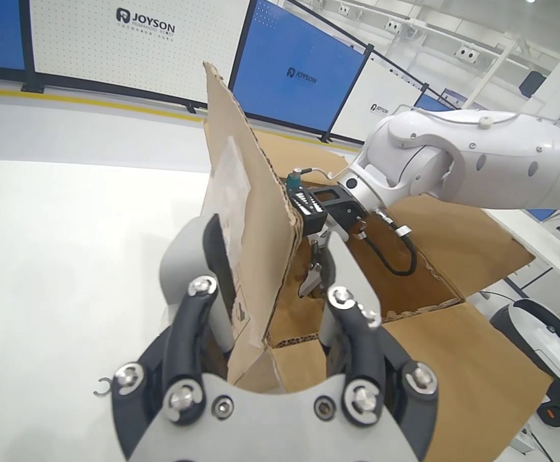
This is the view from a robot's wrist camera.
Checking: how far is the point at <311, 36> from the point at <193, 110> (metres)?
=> 1.36
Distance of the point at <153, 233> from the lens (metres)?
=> 0.40
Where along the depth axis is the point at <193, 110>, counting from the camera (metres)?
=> 2.37
